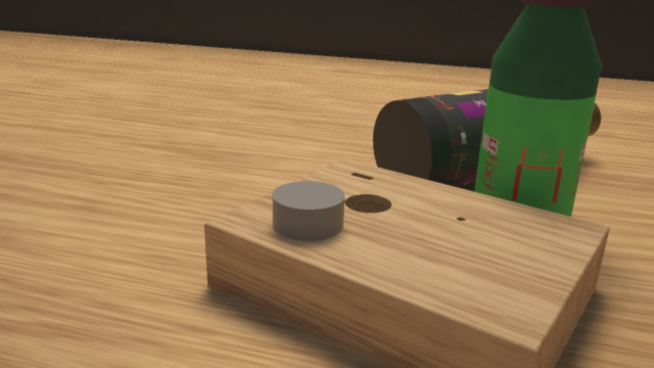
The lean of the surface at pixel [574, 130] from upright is 0 deg.
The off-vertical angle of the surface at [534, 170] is 0 deg.
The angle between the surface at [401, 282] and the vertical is 90 deg.
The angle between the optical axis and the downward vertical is 68 deg.
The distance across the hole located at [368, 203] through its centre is 0.9 inches.
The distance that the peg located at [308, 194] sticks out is 0.6 inches.
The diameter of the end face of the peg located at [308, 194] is 1.2 inches.
